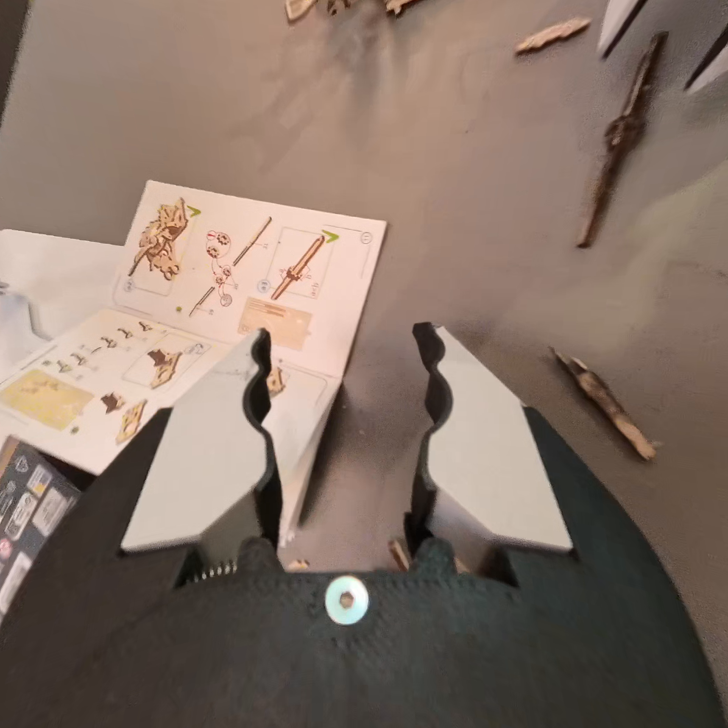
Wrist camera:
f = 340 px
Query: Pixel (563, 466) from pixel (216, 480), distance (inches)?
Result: 3 inches.
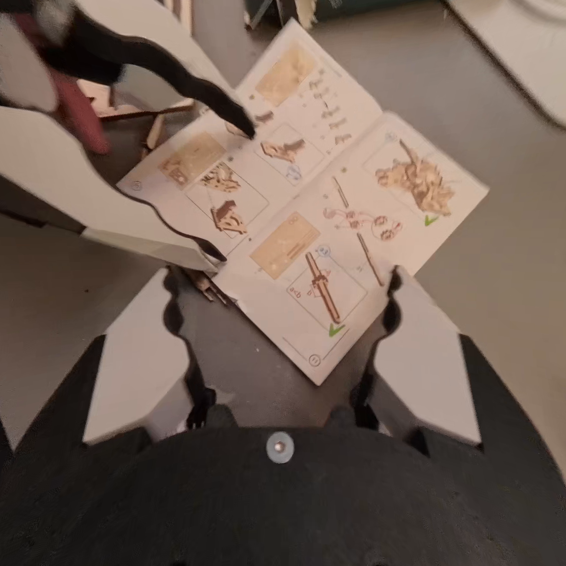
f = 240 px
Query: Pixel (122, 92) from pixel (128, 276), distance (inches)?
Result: 4 inches.
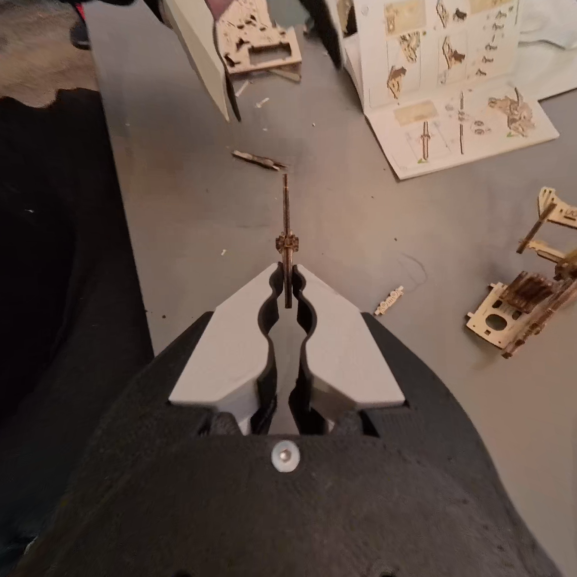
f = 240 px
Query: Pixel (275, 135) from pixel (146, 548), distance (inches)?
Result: 11 inches.
